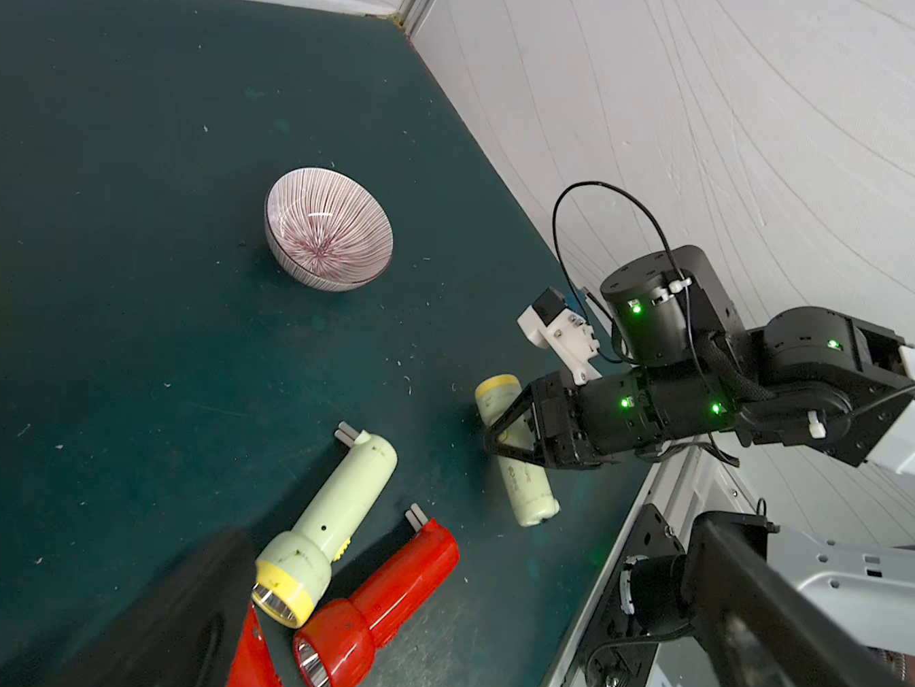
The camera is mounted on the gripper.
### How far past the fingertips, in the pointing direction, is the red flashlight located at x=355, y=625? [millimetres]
101 mm

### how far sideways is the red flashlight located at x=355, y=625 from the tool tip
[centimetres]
left by 7.1 cm

